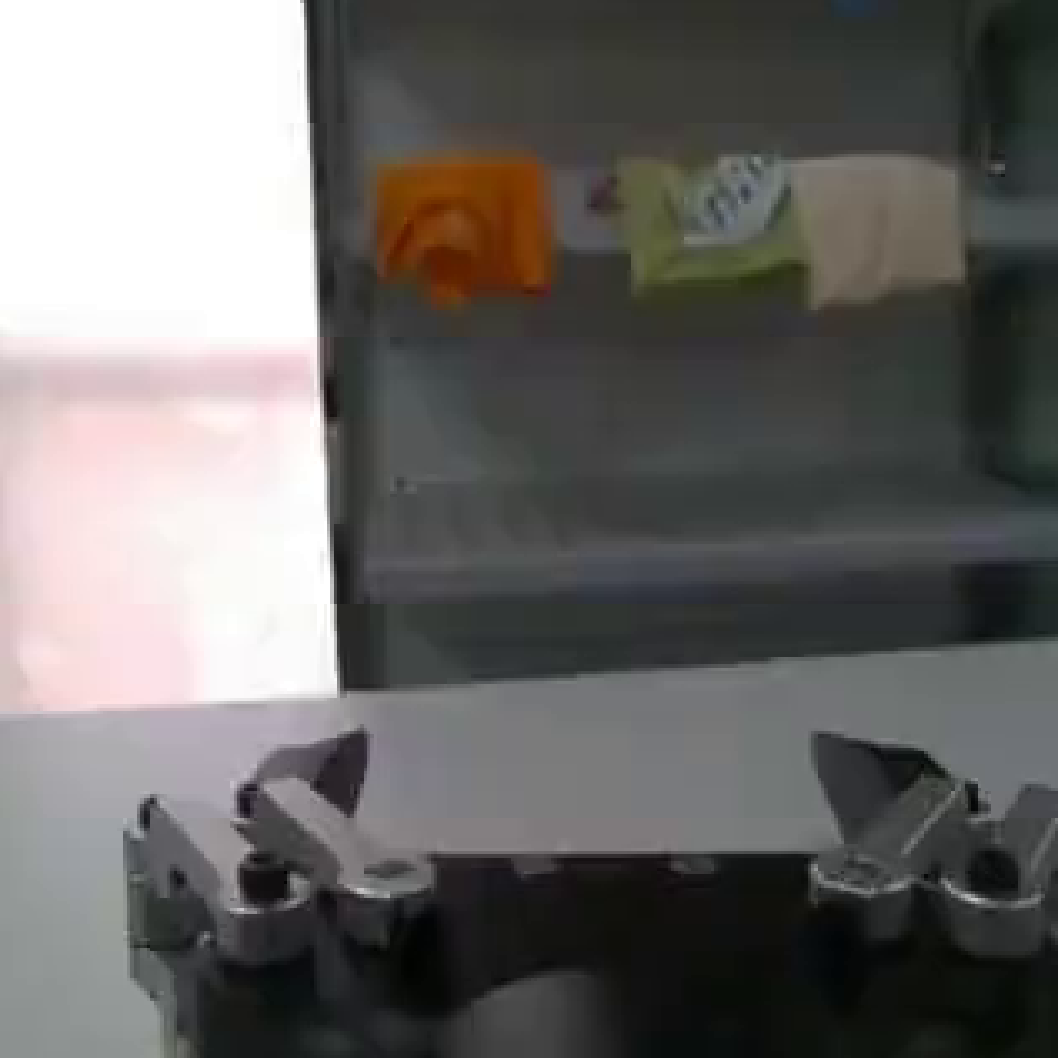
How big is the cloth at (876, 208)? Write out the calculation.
Actual size ≈ 15.3 cm
Endpoints: (871, 156), (885, 296)
Apparent size = √((885 - 871)² + (296 - 156)²) = 141 px
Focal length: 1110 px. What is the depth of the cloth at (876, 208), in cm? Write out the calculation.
Distance from the camera = focal length × actual size / apparent size = 1110 × 15.3 / 141 = 120.4 cm
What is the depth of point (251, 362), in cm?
171.0
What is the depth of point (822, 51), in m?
1.568
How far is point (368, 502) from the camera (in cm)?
152.2
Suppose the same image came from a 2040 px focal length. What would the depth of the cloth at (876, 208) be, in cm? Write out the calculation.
Distance from the camera = focal length × actual size / apparent size = 2040 × 15.3 / 141 = 221.4 cm
